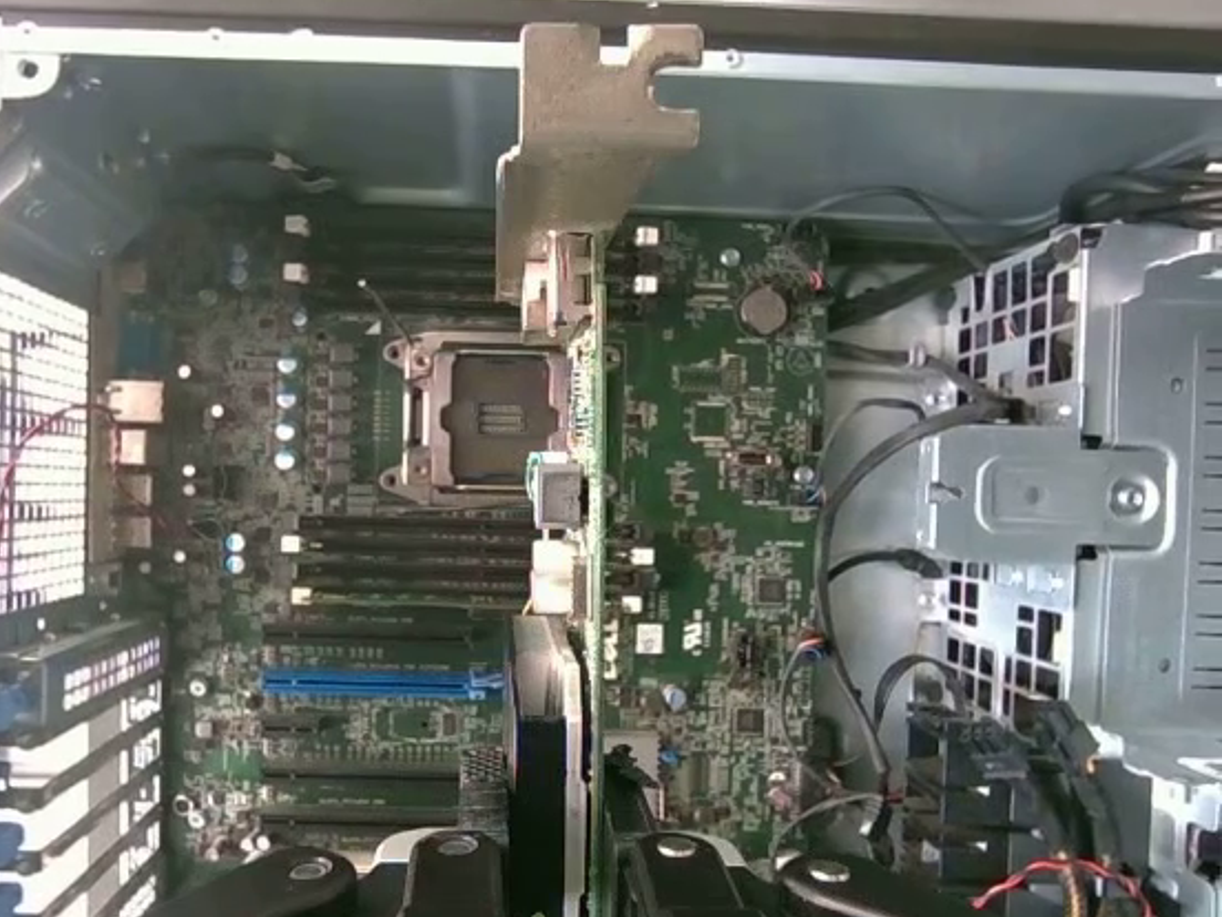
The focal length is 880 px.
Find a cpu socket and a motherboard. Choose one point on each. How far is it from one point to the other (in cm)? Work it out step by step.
Cpu socket: pixel (485, 397), depth ≈ 37.9 cm
Motherboard: pixel (364, 446), depth ≈ 38.0 cm
Gap across the image ≈ 5.7 cm
Depth gap = 38.0 - 37.9 = 0.1 cm
Total distance = √(gap across the image² + depth gap²) = √(5.7² + 0.1²) = 5.7 cm
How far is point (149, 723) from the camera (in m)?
0.363
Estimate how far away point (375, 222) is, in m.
0.376
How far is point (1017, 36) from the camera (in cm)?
23.4
